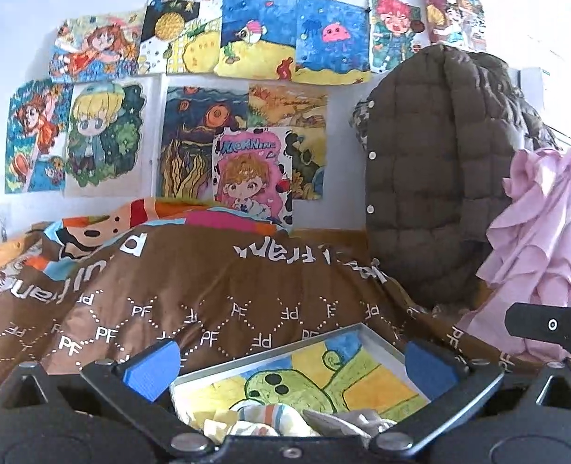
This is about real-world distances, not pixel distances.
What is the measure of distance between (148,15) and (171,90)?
294 mm

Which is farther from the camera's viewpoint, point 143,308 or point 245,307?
point 245,307

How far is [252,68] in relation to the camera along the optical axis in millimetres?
1020

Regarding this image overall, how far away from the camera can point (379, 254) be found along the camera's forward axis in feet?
2.709

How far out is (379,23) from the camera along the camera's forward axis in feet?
3.590

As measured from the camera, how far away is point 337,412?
440mm

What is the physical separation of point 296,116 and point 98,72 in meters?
0.660

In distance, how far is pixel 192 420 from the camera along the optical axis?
0.381 m

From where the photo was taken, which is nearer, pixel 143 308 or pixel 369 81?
pixel 143 308

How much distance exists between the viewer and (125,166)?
3.193ft

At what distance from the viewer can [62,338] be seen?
38.7 cm

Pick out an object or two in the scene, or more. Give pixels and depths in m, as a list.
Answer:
- brown quilted jacket [438,178]: 0.742 m
- pink garment [560,235]: 0.455 m
- striped cloth [269,418]: 0.372 m
- brown bedspread [204,291]: 0.584 m
- grey drawstring pouch [348,418]: 0.382 m
- shallow grey tray [375,332]: 0.591 m

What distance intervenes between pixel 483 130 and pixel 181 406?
0.759m

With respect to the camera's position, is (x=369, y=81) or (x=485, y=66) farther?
(x=369, y=81)

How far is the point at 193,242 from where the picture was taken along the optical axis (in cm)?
66.8

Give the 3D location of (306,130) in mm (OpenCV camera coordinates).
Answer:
(66, -325, 1089)

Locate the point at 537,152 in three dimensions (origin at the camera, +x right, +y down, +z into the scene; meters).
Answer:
(0.491, -0.166, 0.544)

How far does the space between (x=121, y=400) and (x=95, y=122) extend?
109.3 cm
